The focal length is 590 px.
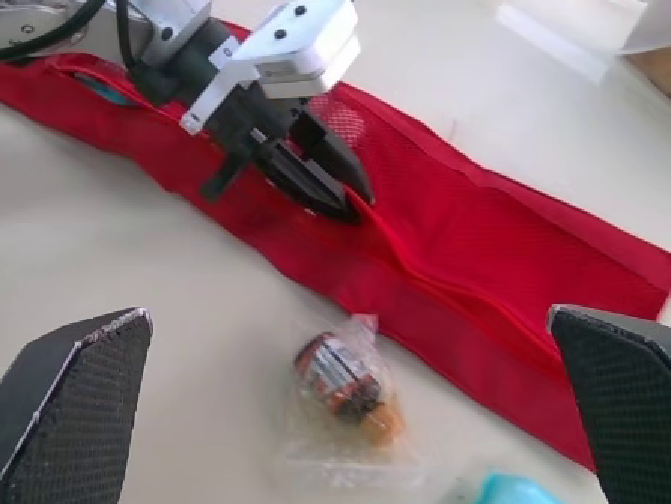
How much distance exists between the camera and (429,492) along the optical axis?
281 mm

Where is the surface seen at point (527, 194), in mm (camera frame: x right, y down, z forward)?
(135, -40, 428)

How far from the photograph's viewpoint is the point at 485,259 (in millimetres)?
385

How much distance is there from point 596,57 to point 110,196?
490 mm

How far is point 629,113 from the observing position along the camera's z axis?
0.552 meters

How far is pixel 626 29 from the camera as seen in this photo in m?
0.657

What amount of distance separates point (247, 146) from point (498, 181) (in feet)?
0.646

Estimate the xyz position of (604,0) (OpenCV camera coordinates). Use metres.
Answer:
(0.298, -0.279, 0.694)

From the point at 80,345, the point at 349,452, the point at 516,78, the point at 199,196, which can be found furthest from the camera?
the point at 516,78

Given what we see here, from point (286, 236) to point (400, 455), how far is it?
0.151 metres

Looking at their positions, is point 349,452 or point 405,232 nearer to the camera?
point 349,452

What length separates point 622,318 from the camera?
0.300ft

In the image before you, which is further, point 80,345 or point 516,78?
point 516,78

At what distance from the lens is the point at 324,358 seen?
29.8 centimetres

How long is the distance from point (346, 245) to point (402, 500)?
0.156m

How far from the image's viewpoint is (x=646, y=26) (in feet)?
1.920

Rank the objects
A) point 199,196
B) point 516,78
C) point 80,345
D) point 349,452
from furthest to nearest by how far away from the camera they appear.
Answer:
point 516,78
point 199,196
point 349,452
point 80,345

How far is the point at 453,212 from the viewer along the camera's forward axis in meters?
0.405

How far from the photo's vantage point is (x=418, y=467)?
289mm

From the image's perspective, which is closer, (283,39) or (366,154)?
(283,39)

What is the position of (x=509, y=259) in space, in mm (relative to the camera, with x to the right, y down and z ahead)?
(112, 5, 389)

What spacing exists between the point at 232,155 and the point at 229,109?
3.0 centimetres

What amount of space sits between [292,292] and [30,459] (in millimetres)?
290
